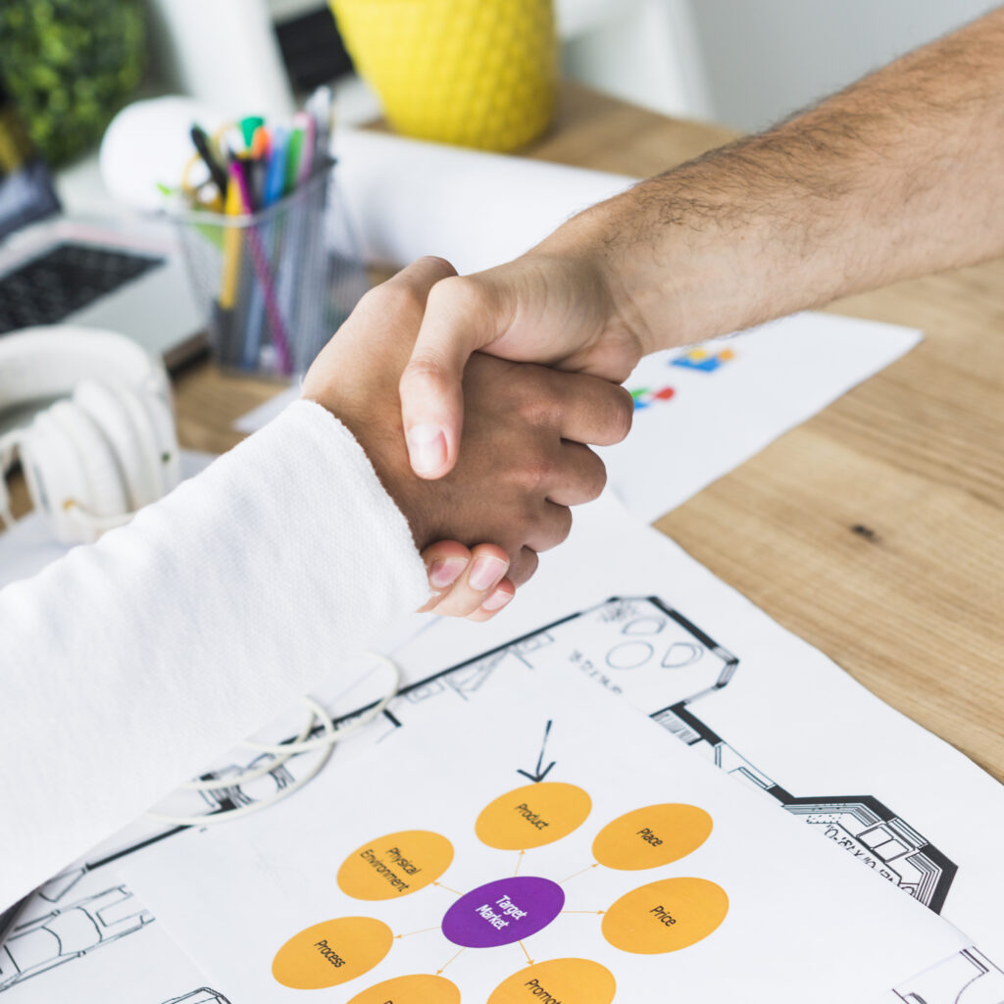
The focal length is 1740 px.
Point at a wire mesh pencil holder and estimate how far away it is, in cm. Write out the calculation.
Location: (275, 278)
Edge pixels: (227, 369), (332, 162)
Size in the image = √((332 - 227)² + (369 - 162)²) = 232 px
Actual size ≈ 11.5 cm
Depth = focal length · actual size / size in the image = 1740 · 11.5 / 232 = 86.2 cm
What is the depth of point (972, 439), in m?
0.727
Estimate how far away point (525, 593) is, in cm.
69.7
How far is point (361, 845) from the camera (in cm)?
59.8
